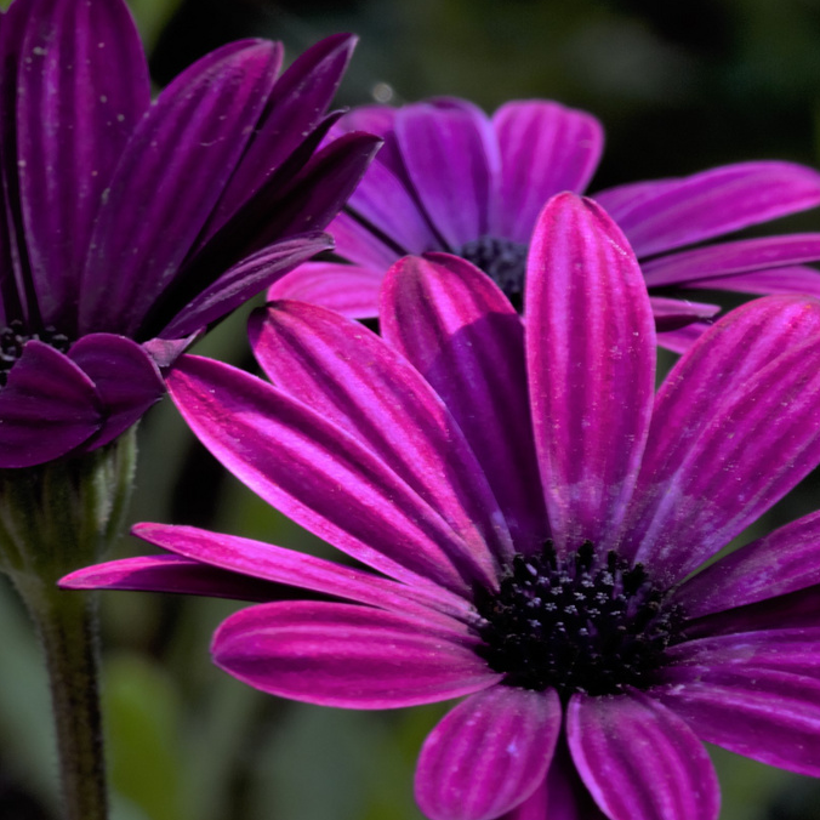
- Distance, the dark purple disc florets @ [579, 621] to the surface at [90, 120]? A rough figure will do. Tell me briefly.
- About 45 millimeters, straight-line.
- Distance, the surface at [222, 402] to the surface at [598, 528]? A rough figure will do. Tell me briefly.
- About 27 millimeters, straight-line.
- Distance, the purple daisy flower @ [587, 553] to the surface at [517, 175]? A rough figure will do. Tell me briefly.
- About 38 millimeters, straight-line.
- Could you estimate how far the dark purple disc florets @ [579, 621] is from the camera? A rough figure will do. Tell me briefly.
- About 157 millimeters.
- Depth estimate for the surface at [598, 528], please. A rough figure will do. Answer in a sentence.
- Its depth is about 161 millimeters.
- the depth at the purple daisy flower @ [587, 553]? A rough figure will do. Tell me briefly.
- Somewhere near 161 millimeters.
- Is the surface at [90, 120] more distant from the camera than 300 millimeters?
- Nope
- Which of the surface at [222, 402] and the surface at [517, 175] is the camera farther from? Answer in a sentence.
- The surface at [517, 175] is further away.
